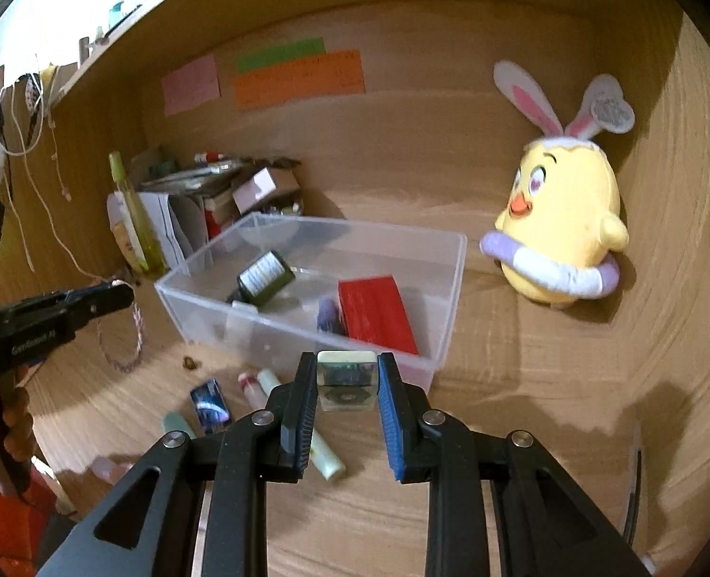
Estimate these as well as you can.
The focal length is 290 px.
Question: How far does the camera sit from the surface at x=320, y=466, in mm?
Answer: 161 millimetres

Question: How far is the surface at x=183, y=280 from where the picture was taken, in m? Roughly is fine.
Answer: 0.26 metres

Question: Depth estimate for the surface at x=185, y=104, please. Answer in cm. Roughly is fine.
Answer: 38 centimetres

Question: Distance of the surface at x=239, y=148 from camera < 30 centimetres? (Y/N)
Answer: N

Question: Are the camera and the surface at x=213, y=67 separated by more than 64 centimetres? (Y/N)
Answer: N

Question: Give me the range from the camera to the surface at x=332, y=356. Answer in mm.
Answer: 117 millimetres

